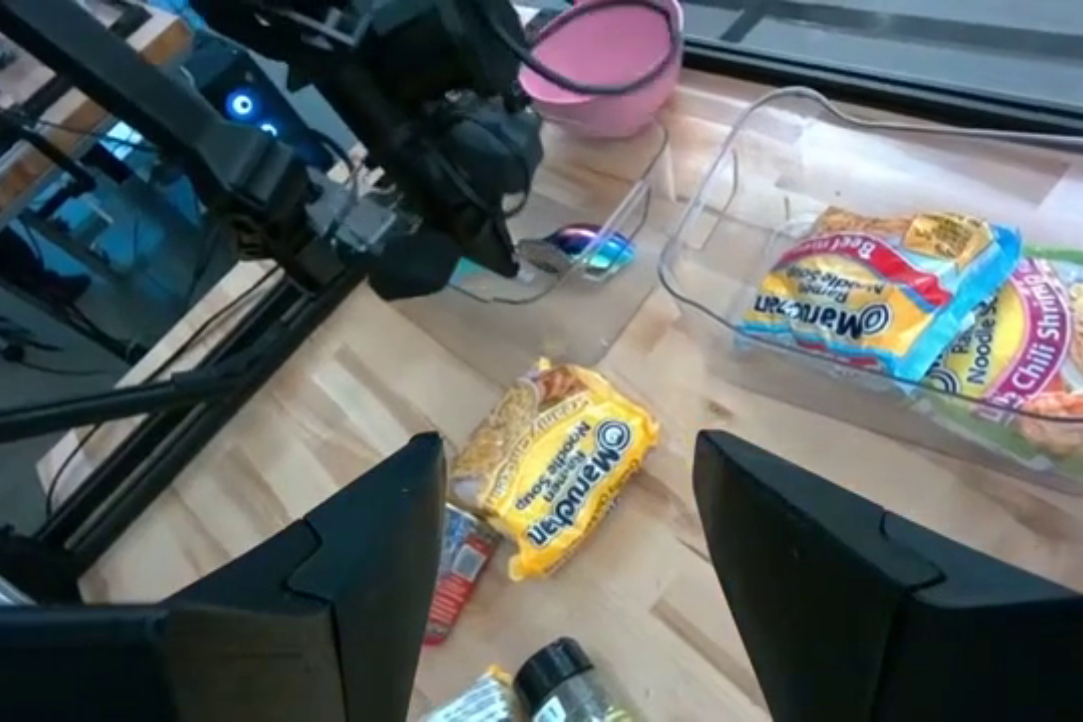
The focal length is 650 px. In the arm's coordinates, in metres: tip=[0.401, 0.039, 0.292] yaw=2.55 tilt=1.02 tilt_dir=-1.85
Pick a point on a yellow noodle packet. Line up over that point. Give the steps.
Yellow noodle packet: pixel (556, 466)
Spot straight below the gripper: (801, 686)
Offset right in the picture: about -0.111 m
Offset up in the picture: about 0.124 m
Picture right, in the arm's axes = (cos(yaw), sin(yaw)) = (cos(2.55), sin(2.55)) = (-0.830, 0.558)
Picture up, in the arm's axes = (-sin(yaw), cos(yaw)) = (-0.558, -0.830)
Move = offset right * picture right + offset up * picture up = -0.111 * (-0.830, 0.558) + 0.124 * (-0.558, -0.830) = (0.023, -0.165) m
New position = tip + move = (0.401, 0.039) + (0.023, -0.165) = (0.424, -0.126) m
Distance to move = sqrt(0.023^2 + (-0.165)^2) = 0.167 m
Already lined up (within 0.02 m)? 0.167 >= 0.02, so no
